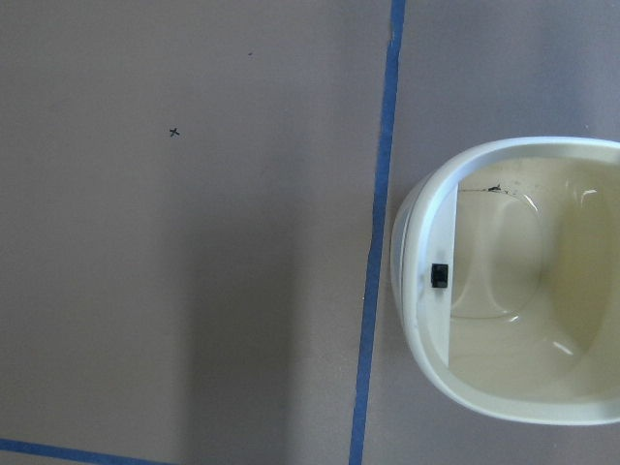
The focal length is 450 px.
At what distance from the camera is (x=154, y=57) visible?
35.4cm

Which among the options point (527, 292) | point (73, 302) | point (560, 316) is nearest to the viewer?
point (560, 316)

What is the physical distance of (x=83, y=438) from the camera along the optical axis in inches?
14.79

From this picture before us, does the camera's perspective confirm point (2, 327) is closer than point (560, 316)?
No

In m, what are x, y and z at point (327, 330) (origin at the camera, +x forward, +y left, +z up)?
(0.352, -0.013, -0.079)

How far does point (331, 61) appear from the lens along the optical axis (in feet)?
1.12

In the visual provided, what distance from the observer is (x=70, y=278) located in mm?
370

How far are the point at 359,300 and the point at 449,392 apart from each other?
144mm

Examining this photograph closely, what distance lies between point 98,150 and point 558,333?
37.1cm

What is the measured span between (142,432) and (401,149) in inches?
12.23

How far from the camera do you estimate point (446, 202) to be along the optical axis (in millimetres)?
212

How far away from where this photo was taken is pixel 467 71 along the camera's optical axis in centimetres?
33.3

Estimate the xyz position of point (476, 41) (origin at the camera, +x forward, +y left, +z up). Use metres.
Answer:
(0.332, -0.122, 0.141)

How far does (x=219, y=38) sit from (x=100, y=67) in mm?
100

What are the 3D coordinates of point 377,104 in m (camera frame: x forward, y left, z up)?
(0.340, -0.050, 0.096)

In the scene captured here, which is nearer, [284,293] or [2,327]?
[284,293]

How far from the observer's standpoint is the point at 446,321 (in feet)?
0.70

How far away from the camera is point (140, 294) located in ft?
1.20

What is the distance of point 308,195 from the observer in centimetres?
34.8

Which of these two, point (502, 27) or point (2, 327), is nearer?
point (502, 27)

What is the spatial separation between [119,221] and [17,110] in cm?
12.5

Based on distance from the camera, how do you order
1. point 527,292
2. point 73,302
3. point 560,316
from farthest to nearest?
point 73,302
point 527,292
point 560,316

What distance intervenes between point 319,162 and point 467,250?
0.13 meters
